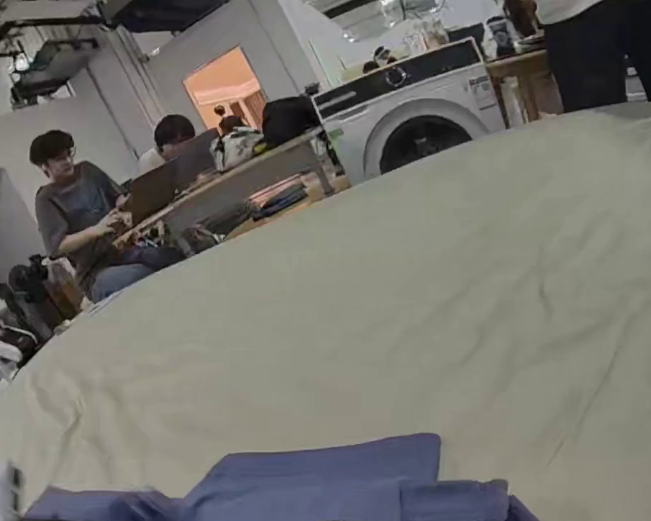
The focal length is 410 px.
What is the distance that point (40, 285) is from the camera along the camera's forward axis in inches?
157.01

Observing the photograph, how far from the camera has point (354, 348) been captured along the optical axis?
36.1cm

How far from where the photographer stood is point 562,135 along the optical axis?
0.758m

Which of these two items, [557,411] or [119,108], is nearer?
[557,411]

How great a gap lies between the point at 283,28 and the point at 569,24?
5743 millimetres

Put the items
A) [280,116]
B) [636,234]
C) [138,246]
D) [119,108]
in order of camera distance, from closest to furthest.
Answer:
[636,234]
[280,116]
[138,246]
[119,108]

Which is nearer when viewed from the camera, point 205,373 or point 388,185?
point 205,373

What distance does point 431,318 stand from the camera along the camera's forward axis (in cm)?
35.1

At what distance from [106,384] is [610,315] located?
65.7 cm

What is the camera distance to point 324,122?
1.412 m

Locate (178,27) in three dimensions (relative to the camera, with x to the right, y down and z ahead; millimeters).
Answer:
(-2246, -3732, 5613)

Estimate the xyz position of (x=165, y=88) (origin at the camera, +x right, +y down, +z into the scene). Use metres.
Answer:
(-2.575, -2.895, 6.122)

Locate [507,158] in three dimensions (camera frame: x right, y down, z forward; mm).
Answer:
(348, -211, 743)

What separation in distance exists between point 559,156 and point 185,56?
6.677 meters

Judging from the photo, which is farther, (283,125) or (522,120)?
(283,125)

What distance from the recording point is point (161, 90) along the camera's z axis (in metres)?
6.127

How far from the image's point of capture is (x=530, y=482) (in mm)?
171

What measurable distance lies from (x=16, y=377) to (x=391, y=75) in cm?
153.5

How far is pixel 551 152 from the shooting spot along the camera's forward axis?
2.221 ft

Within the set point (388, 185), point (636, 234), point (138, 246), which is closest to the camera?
point (636, 234)

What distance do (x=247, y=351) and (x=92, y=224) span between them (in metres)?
1.784

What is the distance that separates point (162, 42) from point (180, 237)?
18.582 feet

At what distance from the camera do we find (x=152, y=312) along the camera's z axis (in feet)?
2.722
